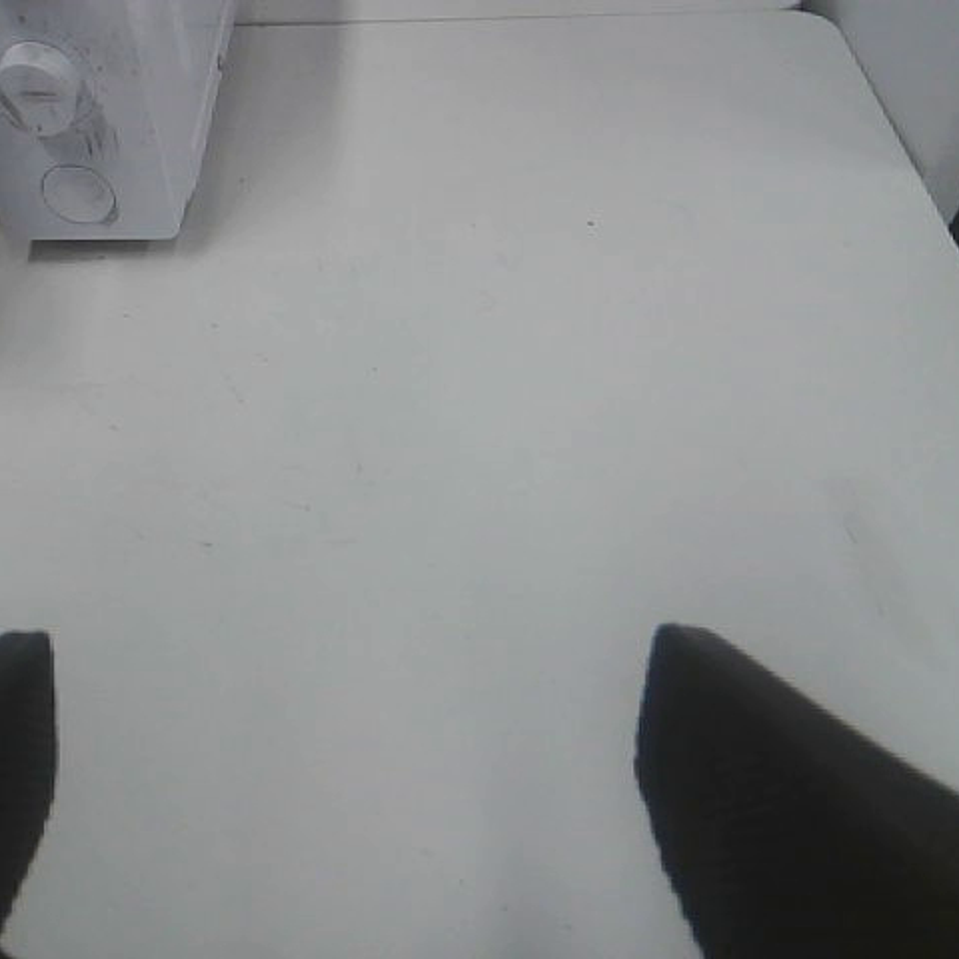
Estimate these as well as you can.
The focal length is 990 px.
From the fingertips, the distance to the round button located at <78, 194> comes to 0.43 metres.
